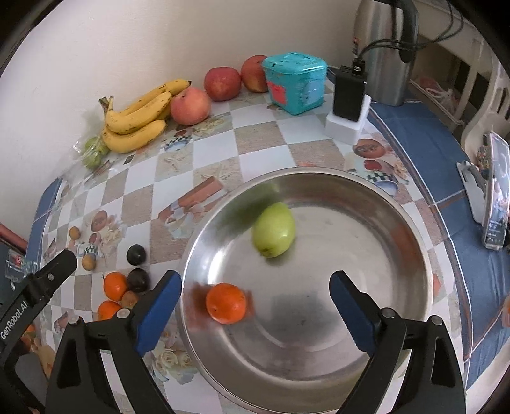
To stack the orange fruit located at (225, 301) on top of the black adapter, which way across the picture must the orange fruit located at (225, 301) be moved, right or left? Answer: Right
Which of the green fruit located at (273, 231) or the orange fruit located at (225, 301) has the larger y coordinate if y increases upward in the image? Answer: The green fruit
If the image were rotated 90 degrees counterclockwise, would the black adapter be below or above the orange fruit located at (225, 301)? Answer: Above
